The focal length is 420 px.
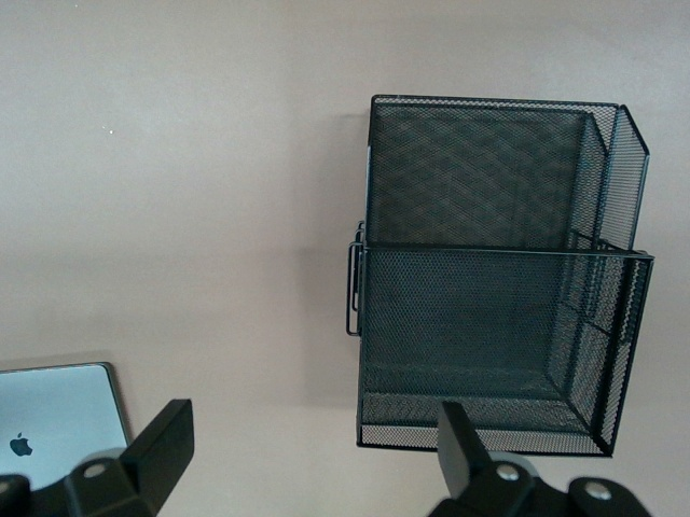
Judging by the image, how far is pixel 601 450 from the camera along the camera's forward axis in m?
0.398

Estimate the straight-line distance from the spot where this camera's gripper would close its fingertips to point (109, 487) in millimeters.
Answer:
79

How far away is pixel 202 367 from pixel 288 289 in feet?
0.539

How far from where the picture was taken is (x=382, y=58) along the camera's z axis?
1.511 feet

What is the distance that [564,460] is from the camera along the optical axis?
57.0 centimetres

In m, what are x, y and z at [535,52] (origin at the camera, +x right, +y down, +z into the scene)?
(0.206, -0.229, 0.453)

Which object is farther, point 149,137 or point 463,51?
point 149,137

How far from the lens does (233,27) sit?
459 mm

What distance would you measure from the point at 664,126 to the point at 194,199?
1.802 feet

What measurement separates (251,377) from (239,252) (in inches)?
6.75

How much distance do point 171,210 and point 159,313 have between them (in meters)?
0.138

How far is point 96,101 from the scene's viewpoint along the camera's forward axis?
0.482m

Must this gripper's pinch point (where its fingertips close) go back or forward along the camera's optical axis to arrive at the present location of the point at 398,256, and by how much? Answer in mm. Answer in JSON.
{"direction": "forward", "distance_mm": 204}

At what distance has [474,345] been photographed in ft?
1.737

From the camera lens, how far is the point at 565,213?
0.492 m

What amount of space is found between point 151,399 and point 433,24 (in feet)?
1.938

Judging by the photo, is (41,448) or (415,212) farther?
(41,448)

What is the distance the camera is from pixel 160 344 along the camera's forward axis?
0.551 m

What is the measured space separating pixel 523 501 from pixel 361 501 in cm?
58.3

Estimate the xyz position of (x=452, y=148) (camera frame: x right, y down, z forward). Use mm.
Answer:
(120, -129, 478)

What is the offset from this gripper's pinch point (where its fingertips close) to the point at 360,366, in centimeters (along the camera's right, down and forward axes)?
(2.3, 4.3, 24.0)

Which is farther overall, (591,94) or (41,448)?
(41,448)

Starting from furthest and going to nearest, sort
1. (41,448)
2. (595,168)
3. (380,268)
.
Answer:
(41,448), (595,168), (380,268)

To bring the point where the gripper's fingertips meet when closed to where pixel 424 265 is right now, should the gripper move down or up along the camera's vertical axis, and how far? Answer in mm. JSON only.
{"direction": "up", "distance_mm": 55}

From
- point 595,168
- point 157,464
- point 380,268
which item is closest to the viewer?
point 157,464

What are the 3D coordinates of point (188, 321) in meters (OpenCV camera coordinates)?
(-0.208, 0.080, 0.542)

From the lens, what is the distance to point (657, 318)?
1.691 ft
